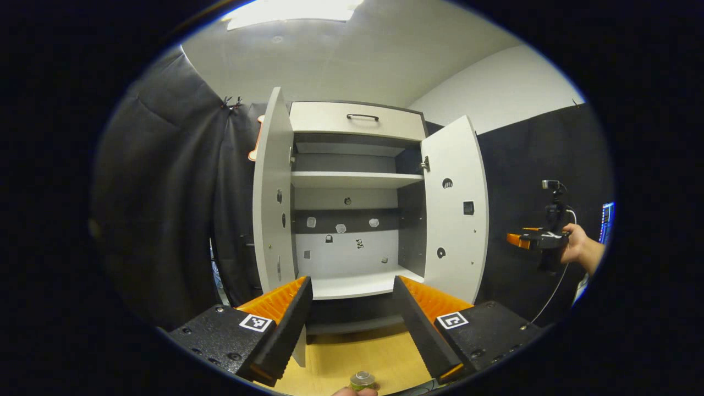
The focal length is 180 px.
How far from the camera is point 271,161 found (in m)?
0.290

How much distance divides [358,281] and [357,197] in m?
0.412

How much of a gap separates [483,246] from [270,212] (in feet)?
1.528

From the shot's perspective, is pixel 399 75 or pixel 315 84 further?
pixel 315 84

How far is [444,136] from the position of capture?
1.518ft

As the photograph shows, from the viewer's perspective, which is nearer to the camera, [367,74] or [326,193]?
[326,193]

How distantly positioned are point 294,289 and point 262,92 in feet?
7.819

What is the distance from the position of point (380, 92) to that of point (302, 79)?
103.0 cm

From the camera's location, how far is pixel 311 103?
528mm

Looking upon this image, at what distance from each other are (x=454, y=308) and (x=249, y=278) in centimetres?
94.0

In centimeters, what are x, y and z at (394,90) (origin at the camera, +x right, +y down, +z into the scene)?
(56.5, -163.1, 182.3)

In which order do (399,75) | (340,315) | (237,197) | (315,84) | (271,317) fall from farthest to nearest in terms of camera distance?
(315,84) → (399,75) → (237,197) → (340,315) → (271,317)

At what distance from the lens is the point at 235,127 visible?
74.6 cm

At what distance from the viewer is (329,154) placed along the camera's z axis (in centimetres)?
78.5

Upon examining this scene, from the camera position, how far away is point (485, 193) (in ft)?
1.069

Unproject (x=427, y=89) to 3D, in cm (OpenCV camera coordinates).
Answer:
(100.6, -164.5, 170.4)

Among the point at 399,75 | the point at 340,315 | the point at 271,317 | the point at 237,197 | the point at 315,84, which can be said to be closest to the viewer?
the point at 271,317

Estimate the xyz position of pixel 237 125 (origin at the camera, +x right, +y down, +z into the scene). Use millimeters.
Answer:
(-635, -480, 748)

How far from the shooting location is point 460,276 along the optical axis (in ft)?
1.217

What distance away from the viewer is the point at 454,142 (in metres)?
0.421

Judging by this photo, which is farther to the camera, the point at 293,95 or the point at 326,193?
the point at 293,95

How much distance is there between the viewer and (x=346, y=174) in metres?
0.550

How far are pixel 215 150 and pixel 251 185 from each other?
11.77 inches
